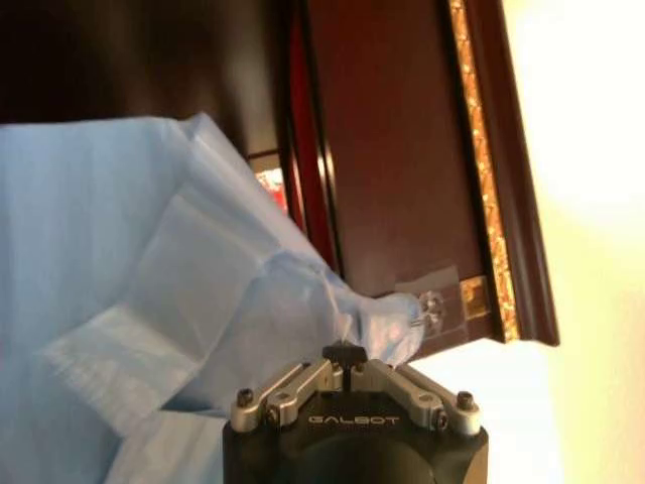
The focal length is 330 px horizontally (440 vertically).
<question>Farther one, the surface at (204,273) or the surface at (477,30)?</question>
<answer>the surface at (477,30)</answer>
<question>Is the distance from the camera to the surface at (124,268) smaller than the distance from the camera to the surface at (461,240)? True or false?</question>
<answer>true</answer>
<question>what is distance of the surface at (506,67) to the camera
Measure in cm.</question>
<answer>29.1 centimeters</answer>
<question>What's the distance from my viewpoint to the surface at (526,258) in cm?</question>
<answer>28.0 centimeters</answer>
<question>Camera-to-surface at (207,188) range in cm?</question>
<answer>25.3 centimeters</answer>
<question>Tell me how far it is between the surface at (461,240) and the surface at (526,258). Measure in cm.</question>
<answer>5.4 centimeters</answer>
<question>If you measured straight from the surface at (124,268) to the surface at (204,273) with a ruler, what would you get in cm?</question>
<answer>6.7 centimeters</answer>
